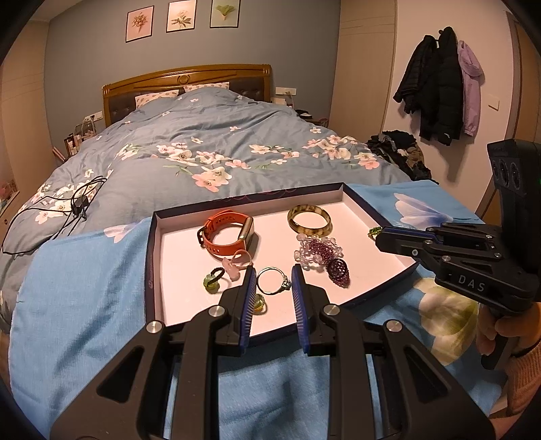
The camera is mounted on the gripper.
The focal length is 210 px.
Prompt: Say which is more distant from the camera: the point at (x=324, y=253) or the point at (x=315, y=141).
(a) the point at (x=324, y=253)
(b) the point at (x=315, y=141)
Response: (b)

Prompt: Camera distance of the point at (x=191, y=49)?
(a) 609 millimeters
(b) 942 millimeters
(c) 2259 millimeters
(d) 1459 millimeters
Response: (d)

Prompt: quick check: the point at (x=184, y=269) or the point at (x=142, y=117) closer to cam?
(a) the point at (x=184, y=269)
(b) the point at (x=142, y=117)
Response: (a)

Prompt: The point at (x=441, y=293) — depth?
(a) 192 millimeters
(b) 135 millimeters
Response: (a)

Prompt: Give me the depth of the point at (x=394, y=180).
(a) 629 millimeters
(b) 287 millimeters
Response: (a)

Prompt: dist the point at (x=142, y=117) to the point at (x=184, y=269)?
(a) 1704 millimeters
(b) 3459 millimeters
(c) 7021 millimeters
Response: (a)

